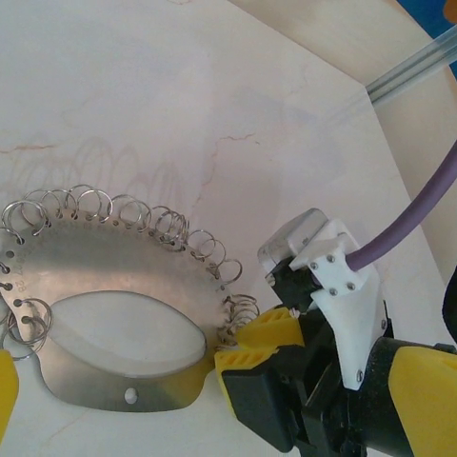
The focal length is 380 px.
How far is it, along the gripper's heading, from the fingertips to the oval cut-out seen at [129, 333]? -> roughly 112 millimetres
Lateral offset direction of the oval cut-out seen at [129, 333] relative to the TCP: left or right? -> left
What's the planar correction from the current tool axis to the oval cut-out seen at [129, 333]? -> left: 44 millimetres, down: 89 millimetres
